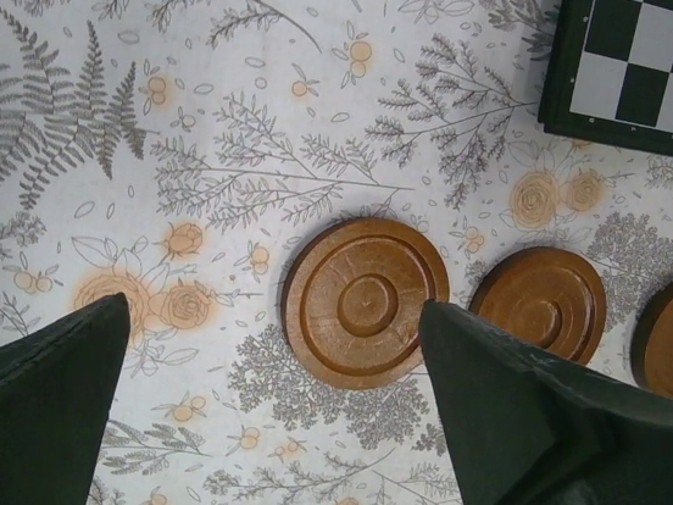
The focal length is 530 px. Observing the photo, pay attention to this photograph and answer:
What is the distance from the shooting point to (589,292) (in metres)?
0.387

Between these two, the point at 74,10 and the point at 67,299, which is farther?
the point at 67,299

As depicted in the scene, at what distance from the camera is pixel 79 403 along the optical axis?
10.9 centimetres

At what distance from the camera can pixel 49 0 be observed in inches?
9.47

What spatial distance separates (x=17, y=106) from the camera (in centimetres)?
24.5

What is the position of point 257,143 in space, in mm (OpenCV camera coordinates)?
(-45, -61, 292)

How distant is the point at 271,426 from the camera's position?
33.2cm

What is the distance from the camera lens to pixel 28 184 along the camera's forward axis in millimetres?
254

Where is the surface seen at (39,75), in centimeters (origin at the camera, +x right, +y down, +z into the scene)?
(-14.8, -8.9, 24.6)

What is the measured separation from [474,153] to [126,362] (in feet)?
0.817

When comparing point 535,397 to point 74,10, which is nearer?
point 535,397

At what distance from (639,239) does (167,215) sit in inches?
13.39

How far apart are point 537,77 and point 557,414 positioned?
312 millimetres

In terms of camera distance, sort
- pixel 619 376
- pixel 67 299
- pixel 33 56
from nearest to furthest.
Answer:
pixel 33 56
pixel 67 299
pixel 619 376

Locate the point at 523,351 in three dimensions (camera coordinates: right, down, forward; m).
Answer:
(0.036, 0.019, 0.106)

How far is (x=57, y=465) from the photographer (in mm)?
98

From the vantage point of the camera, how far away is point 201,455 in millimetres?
319

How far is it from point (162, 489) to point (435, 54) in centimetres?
31.3

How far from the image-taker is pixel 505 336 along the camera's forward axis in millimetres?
116

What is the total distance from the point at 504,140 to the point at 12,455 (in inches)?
12.98

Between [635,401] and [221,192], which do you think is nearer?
[635,401]

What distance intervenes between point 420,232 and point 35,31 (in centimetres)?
24.3

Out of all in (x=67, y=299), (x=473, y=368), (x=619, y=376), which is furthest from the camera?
(x=619, y=376)
